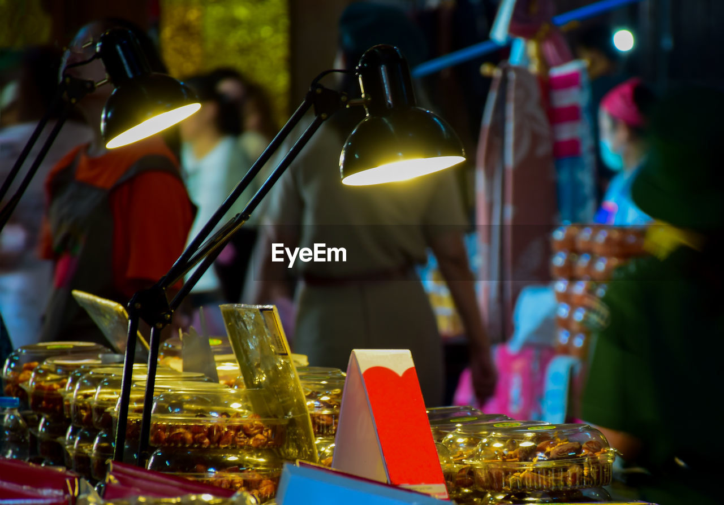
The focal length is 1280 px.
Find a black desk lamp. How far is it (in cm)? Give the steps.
Location: (361, 164)
Endpoints: (114, 448), (410, 89)
Size in the image = sqrt((410 - 114)**2 + (448 - 89)**2) = 465 px
Physical size ~ 60.9 cm
Distance from the camera = focal length * physical size / size in the image = 1280 * 60.9 / 465 = 167.6 cm
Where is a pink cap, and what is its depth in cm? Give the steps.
Location: (624, 103)
Endpoints: (617, 85), (632, 126)
Size in the image = sqrt((632 - 617)**2 + (126 - 85)**2) = 44 px
Physical size ~ 14.2 cm
Distance from the camera = focal length * physical size / size in the image = 1280 * 14.2 / 44 = 413.1 cm
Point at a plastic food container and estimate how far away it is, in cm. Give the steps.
Location: (542, 458)
Endpoints: (464, 461), (615, 454)
Size in the image = sqrt((615 - 464)**2 + (461 - 454)**2) = 151 px
Physical size ~ 19.3 cm
Distance from the camera = focal length * physical size / size in the image = 1280 * 19.3 / 151 = 163.6 cm
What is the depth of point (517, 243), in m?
4.424
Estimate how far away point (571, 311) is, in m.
3.907
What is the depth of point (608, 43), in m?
4.984
